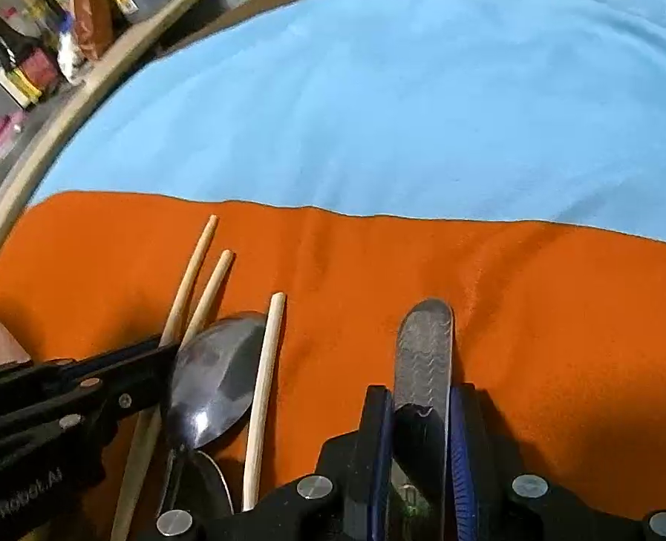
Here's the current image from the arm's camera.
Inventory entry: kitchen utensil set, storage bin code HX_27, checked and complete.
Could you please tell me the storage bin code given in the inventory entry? Bin code HX_27
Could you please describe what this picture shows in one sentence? A black gripper holds a flat metal item over an orange and light blue cloth, with metal spoons and wooden chopsticks to the left.
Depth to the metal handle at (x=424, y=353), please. 12.4 centimetres
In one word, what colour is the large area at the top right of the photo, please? Blue
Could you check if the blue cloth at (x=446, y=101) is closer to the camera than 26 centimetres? Yes
